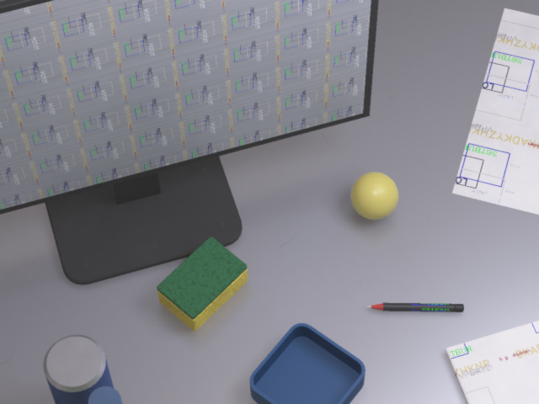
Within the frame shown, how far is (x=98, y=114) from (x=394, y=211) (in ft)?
1.308

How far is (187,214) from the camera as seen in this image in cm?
175.6

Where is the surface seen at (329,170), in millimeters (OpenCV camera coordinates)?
(74, -39, 1797)

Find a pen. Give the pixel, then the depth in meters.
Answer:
(418, 307), 1.689 meters

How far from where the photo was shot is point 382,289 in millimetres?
1712

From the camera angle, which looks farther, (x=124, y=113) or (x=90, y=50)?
(x=124, y=113)

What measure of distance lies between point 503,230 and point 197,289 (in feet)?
1.236

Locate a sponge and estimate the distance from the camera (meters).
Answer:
(202, 284), 1.677 meters

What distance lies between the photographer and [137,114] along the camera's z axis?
1601 mm

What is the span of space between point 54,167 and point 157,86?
0.537ft

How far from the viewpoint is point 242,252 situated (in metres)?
1.740

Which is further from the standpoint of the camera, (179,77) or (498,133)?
(498,133)

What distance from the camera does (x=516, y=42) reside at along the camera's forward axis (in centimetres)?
189.3

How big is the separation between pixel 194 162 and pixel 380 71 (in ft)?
0.992

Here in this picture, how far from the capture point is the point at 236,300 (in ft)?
5.599

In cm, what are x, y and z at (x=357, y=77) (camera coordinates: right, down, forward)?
(10.1, -14.3, 167.1)

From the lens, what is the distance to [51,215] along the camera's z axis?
69.23 inches

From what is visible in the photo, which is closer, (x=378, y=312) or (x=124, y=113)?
(x=124, y=113)

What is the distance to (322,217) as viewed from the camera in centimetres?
176.3
